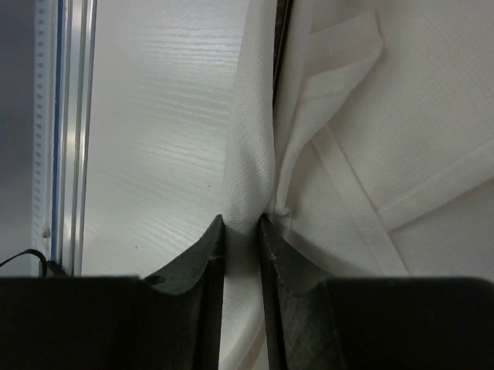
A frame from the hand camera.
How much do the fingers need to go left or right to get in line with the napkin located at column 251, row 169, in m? The lateral offset of the napkin located at column 251, row 169 from the gripper fingertips is 0.004 metres right.
